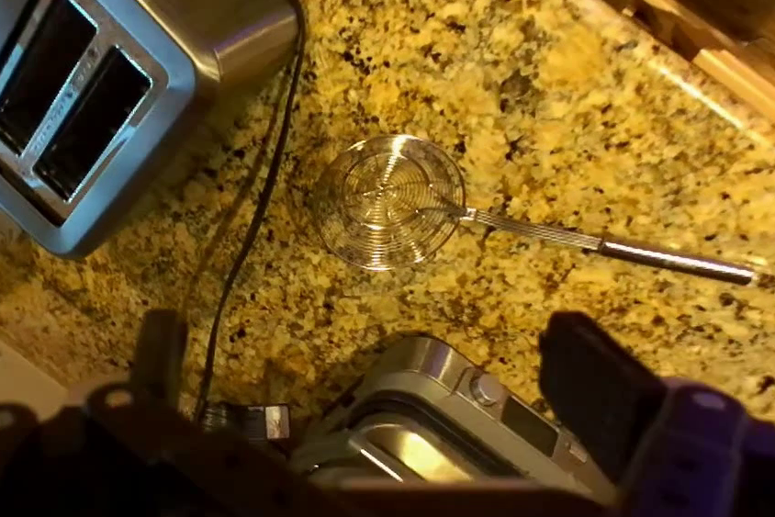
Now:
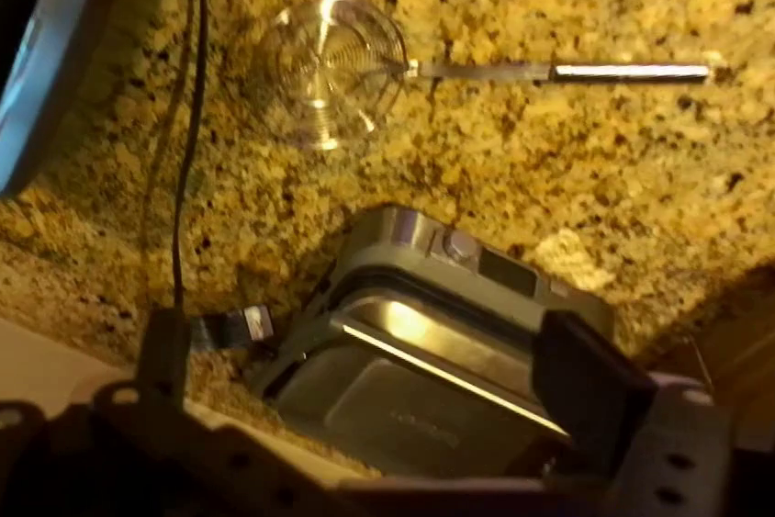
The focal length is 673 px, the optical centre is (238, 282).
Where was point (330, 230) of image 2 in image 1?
[362, 346]
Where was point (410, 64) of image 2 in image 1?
[468, 209]
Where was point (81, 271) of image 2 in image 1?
[117, 333]
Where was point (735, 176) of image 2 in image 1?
[769, 380]
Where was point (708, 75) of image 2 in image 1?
[752, 278]
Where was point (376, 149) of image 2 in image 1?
[422, 279]
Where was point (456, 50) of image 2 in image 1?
[513, 205]
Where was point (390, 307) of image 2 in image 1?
[408, 437]
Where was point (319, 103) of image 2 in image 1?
[375, 226]
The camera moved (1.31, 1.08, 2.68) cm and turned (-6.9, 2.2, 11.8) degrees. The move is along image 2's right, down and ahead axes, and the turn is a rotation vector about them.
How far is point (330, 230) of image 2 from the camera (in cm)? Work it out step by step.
In image 1: (362, 346)
Lens distortion: small
With the camera's turn undone = (362, 346) rotated by (6.9, -2.2, -11.8) degrees = (337, 241)
Parallax in y = 241 - 230 = 11 px
Pixels from centre = 241 - 282 = -41 px
Depth = (focal length * move down - pixels from centre * move ahead) / parallax = (673 * 1.08 - (-41) * 2.68) / 11 = (726.84 - (-109.88)) / 11 = 836.72 / 11 = 76.1 cm
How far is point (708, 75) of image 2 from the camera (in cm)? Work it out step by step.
In image 1: (752, 278)
Lens distortion: small
With the camera's turn undone = (752, 278) rotated by (6.9, -2.2, -11.8) degrees = (701, 97)
Parallax in y = 97 - 75 = 22 px
Pixels from centre = 97 - 282 = -185 px
Depth = (focal length * move down - pixels from centre * move ahead) / parallax = (673 * 1.08 - (-185) * 2.68) / 22 = (726.84 - (-495.8)) / 22 = 1222.64 / 22 = 55.6 cm
